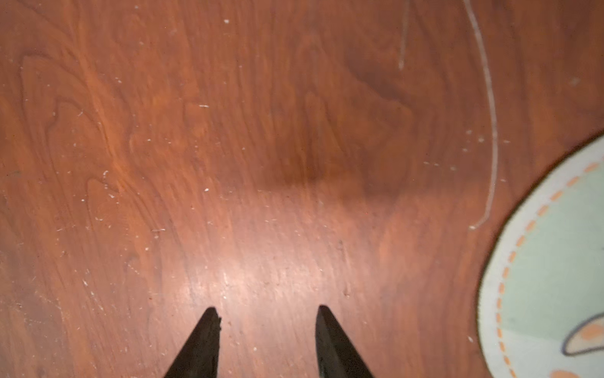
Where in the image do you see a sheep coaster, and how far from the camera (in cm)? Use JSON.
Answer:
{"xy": [571, 268], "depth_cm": 14.1}

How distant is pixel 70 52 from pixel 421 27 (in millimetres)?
177

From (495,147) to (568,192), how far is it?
3.7cm

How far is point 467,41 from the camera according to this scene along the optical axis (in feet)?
0.39

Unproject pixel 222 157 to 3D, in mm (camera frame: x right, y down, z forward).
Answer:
(-43, -16, 133)

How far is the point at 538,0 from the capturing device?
114 millimetres

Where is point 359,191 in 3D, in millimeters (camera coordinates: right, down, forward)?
(28, 1, 135)

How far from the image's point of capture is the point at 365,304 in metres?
0.15

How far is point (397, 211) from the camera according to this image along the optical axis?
0.14m

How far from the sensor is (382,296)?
5.86 inches

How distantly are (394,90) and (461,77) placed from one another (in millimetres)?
28

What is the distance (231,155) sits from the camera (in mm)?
133

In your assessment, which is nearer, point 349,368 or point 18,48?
point 349,368

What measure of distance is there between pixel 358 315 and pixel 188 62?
15.5 cm

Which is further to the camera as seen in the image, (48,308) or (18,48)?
(48,308)

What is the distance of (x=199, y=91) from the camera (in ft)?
0.41

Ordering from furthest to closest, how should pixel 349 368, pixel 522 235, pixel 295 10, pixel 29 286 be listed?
pixel 29 286 > pixel 522 235 > pixel 295 10 > pixel 349 368

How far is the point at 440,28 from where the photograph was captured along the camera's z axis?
117 millimetres
